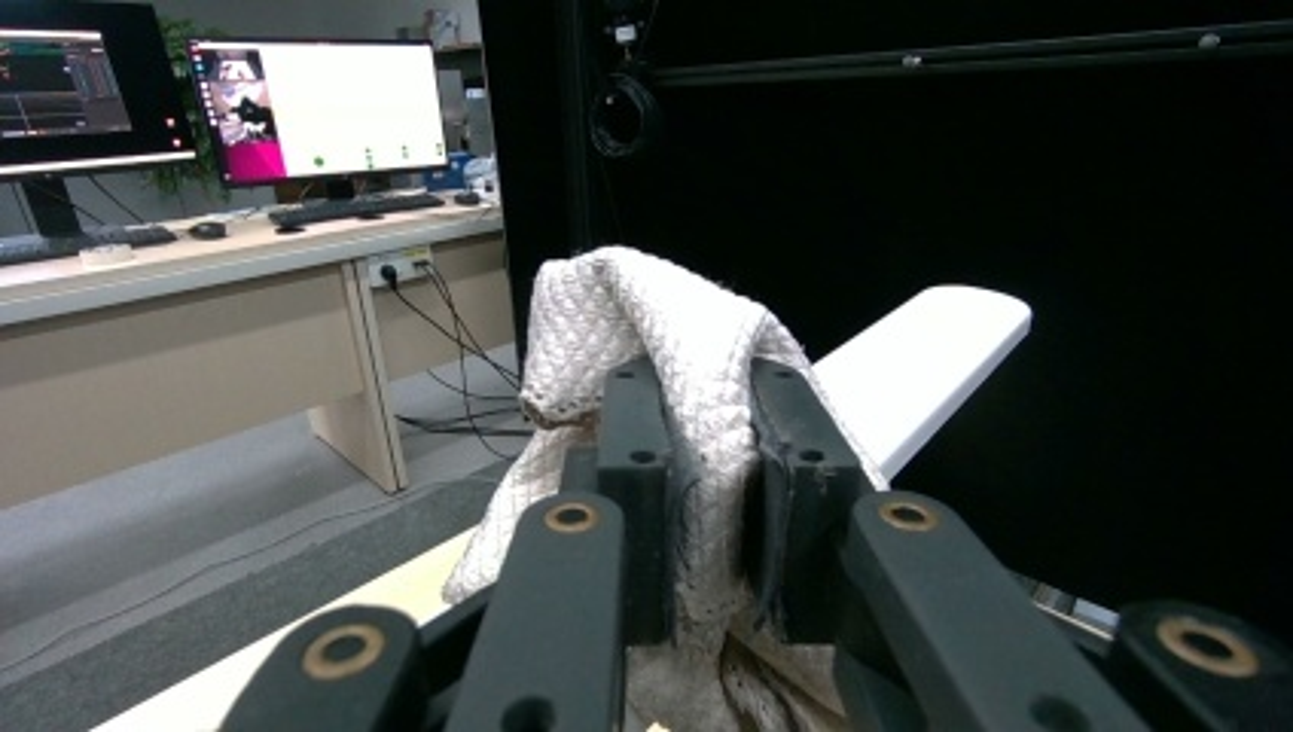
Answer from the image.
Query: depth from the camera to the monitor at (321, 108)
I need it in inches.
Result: about 71.0 inches
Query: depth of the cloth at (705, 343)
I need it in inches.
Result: about 3.9 inches
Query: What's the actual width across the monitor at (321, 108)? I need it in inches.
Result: about 14.4 inches
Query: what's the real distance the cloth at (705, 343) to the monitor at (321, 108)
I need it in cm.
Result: about 205.3 centimeters
